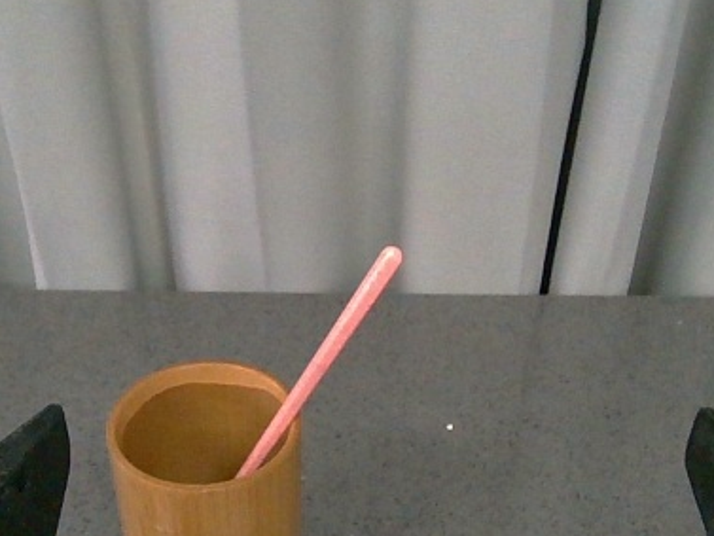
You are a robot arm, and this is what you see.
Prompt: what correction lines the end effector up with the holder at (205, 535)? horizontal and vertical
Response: The lateral and vertical move bringing the gripper in line with the holder is 46 millimeters to the left and 171 millimeters down.

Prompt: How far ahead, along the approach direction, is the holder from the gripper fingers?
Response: Counting only the direction the gripper points, the holder is ahead of the jaw tips by 125 millimeters.

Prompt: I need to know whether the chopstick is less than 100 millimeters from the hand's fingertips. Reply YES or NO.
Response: NO

